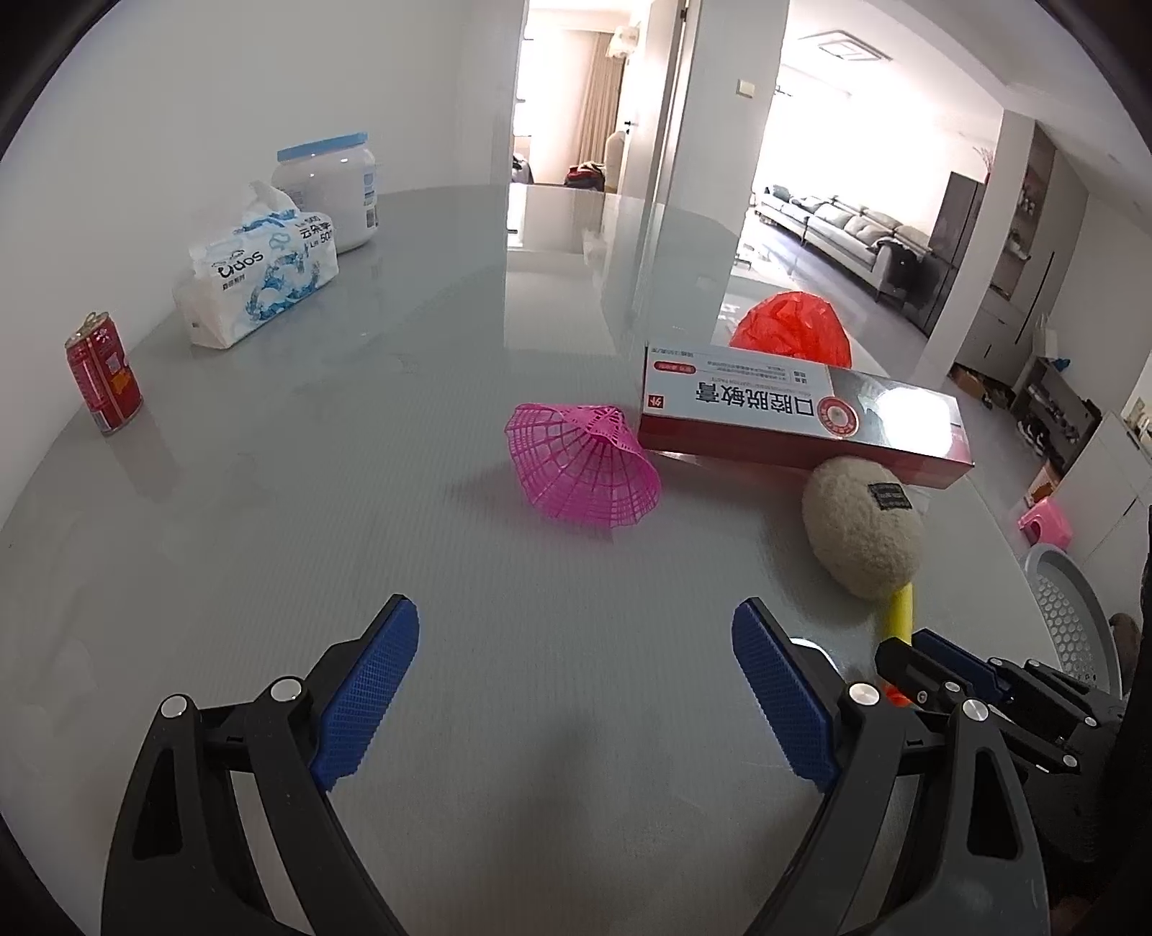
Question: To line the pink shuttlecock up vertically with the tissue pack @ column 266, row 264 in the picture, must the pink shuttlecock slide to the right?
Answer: no

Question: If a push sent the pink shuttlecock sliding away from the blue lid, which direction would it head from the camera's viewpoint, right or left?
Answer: right

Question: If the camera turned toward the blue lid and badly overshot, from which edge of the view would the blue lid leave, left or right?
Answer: right

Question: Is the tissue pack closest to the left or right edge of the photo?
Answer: left

